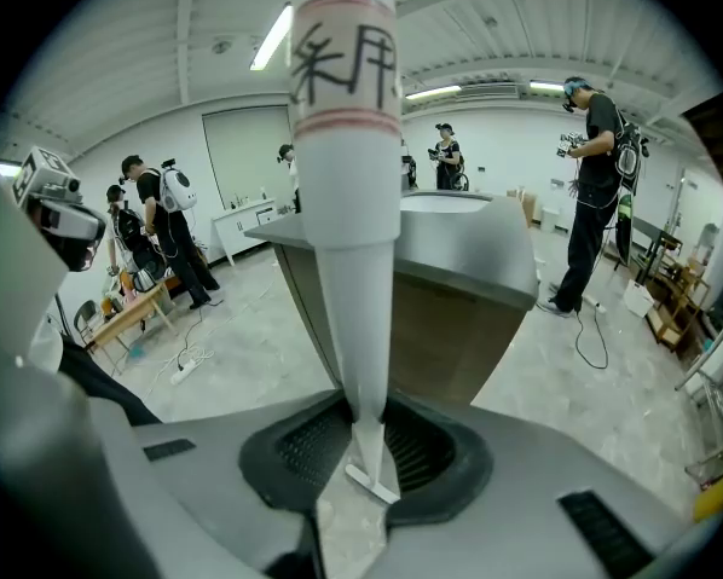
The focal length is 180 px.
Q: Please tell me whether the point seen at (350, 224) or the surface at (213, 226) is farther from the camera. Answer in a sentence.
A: The surface at (213, 226) is farther.
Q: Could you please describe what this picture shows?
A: A grey gripper with black pads is positioned around a pale, tapered object in a white room where several people in dark clothing, some wearing backpacks, are standing.
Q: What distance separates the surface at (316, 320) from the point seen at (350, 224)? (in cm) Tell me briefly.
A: Somewhere around 41.2 cm.
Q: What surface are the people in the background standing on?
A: The pale floor
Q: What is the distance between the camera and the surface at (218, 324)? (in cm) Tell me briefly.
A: Around 135.0 cm.
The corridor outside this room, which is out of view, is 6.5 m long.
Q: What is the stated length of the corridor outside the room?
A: 6.5 m
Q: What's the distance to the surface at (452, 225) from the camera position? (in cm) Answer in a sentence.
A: The depth is 18.6 cm.
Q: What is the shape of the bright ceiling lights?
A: Long and narrow
